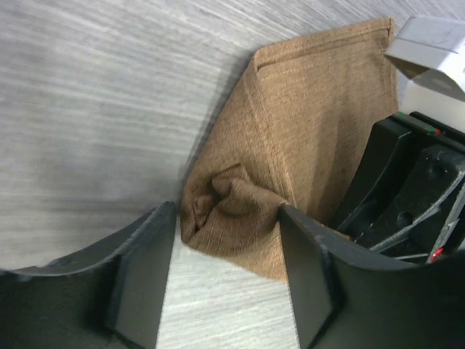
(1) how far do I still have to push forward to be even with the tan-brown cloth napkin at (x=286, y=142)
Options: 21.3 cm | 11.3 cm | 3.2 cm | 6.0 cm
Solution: 6.0 cm
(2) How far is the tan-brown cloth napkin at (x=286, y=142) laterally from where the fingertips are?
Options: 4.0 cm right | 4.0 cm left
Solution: 4.0 cm right
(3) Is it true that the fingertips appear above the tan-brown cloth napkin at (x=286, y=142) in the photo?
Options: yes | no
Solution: no
